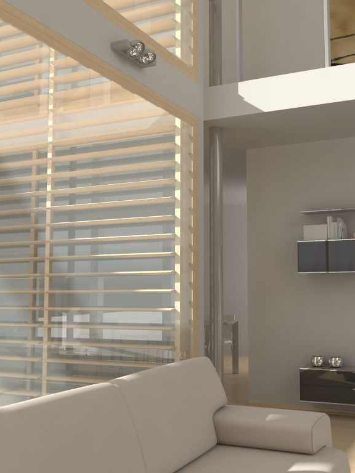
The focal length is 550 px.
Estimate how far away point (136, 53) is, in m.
3.708
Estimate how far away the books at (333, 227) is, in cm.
530.4
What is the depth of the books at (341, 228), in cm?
526.3
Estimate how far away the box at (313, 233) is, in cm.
532.4
